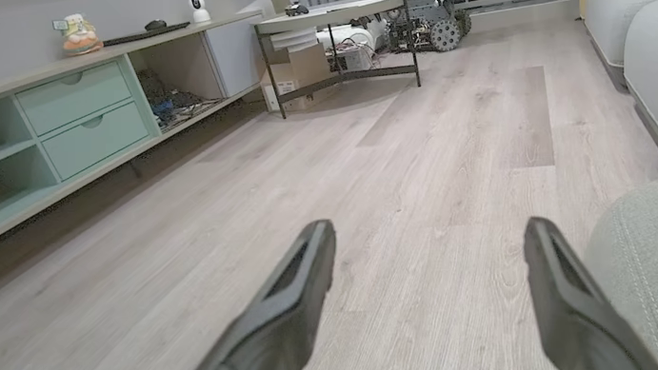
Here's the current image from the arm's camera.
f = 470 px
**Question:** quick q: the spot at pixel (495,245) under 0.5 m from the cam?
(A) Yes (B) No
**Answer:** B

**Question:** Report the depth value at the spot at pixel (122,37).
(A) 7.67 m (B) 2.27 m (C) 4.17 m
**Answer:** B

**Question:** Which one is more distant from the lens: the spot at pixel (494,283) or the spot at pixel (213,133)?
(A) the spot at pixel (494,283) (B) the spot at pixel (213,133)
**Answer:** B

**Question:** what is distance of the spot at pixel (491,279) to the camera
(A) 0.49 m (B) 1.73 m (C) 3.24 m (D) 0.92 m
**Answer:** D

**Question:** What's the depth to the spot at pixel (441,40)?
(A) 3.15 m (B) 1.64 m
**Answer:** A

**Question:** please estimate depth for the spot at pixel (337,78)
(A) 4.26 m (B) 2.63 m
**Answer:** B

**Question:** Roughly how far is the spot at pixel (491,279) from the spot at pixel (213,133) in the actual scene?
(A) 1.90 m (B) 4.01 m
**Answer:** A

